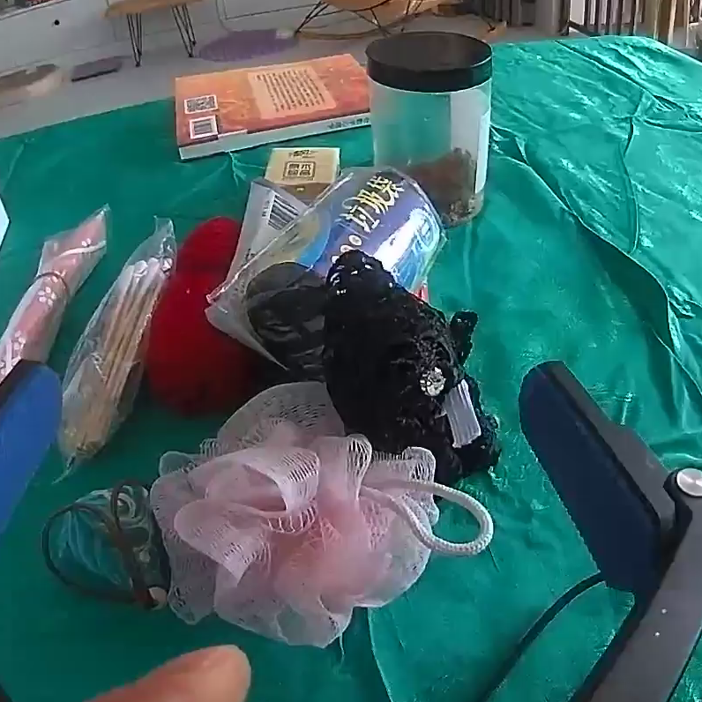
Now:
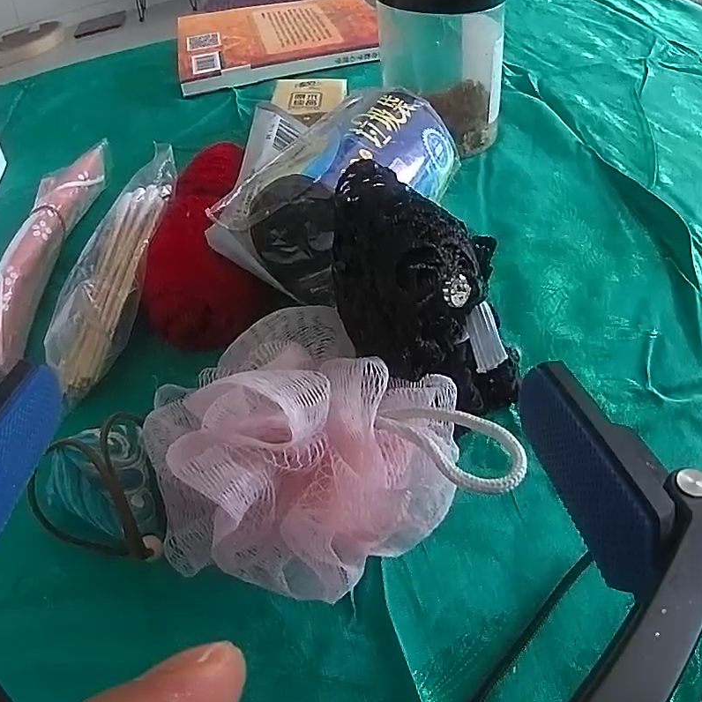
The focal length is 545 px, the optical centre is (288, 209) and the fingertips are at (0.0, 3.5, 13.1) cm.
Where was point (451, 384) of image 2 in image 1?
[430, 456]
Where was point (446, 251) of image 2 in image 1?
[425, 344]
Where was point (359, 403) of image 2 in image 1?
[345, 476]
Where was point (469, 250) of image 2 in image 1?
[447, 340]
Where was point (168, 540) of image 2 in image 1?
[173, 591]
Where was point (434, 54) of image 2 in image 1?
[422, 125]
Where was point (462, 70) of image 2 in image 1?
[450, 138]
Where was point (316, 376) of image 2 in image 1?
[306, 453]
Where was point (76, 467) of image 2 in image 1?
[88, 527]
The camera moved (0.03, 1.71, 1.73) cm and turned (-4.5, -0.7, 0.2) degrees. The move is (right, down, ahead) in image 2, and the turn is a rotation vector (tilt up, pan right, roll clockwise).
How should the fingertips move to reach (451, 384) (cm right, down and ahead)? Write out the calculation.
Match in image 1: (430, 456)
Lens distortion: too large to triangulate
Estimated depth: about 16.3 cm
Right of the camera: about 5.2 cm
Down from the camera: about 5.6 cm
Offset = (right, down, depth) - fingertips = (5.2, 5.6, 16.3) - (0.0, 3.5, 13.1) = (5.2, 2.1, 3.2) cm
Between the fingers? no
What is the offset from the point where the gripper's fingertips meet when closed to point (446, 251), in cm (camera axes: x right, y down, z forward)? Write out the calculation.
Match in image 1: (425, 344)
Lens distortion: too large to triangulate
Estimated depth: about 14.7 cm
Right of the camera: about 4.4 cm
Down from the camera: about 1.2 cm
Offset = (right, down, depth) - fingertips = (4.4, 1.2, 14.7) - (0.0, 3.5, 13.1) = (4.4, -2.3, 1.6) cm
Between the fingers? no
